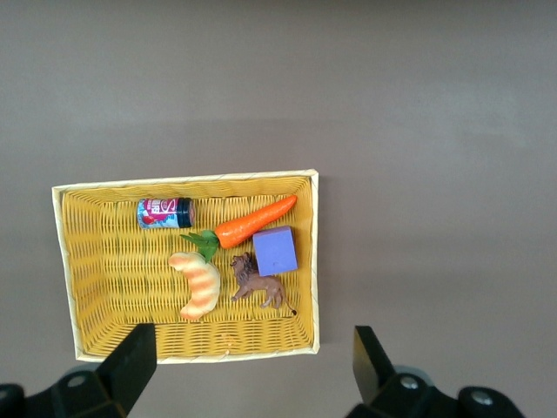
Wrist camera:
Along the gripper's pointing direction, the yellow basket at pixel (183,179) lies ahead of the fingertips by 13.2 inches.
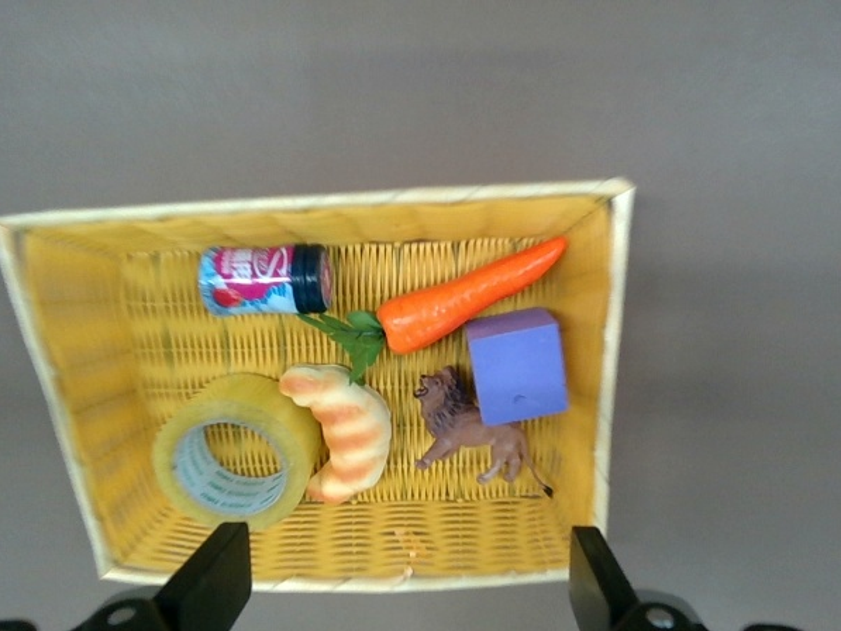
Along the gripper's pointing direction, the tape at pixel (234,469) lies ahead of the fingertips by 11.0 inches.
